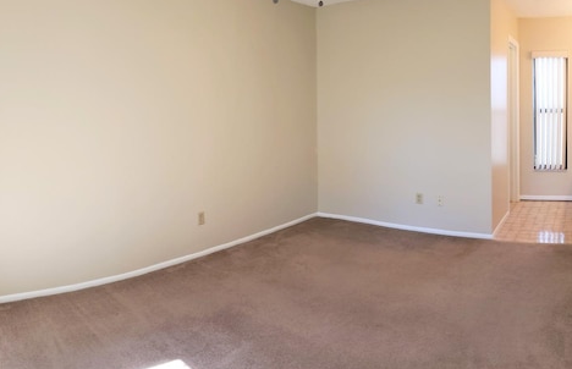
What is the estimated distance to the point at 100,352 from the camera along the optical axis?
272 cm

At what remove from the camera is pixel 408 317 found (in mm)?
3089

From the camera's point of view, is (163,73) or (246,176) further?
(246,176)

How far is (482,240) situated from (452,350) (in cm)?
239

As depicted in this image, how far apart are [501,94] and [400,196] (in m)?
1.53

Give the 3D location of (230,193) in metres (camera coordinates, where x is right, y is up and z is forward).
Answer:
(-0.51, -0.08, 4.68)

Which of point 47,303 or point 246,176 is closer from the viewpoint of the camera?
point 47,303

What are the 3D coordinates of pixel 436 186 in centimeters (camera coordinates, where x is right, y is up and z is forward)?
(152, -2, 505)

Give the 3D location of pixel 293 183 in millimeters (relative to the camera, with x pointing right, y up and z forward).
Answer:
(87, 9, 5484)

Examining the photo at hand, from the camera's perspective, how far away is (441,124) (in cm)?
495

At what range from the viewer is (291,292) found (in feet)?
11.6

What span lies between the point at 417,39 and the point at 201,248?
2.91 meters

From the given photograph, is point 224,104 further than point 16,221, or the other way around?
point 224,104

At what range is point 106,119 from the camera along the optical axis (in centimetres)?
372

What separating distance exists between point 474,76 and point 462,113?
36 centimetres

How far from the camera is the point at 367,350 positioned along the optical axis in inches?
106

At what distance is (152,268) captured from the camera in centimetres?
406

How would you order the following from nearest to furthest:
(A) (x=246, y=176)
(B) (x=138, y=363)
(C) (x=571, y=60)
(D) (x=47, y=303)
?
1. (B) (x=138, y=363)
2. (D) (x=47, y=303)
3. (A) (x=246, y=176)
4. (C) (x=571, y=60)

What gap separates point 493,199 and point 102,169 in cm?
358

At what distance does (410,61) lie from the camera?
5.03 metres

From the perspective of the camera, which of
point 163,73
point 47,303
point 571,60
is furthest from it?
point 571,60

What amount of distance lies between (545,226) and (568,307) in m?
2.44

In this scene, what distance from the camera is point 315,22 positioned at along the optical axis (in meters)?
5.60
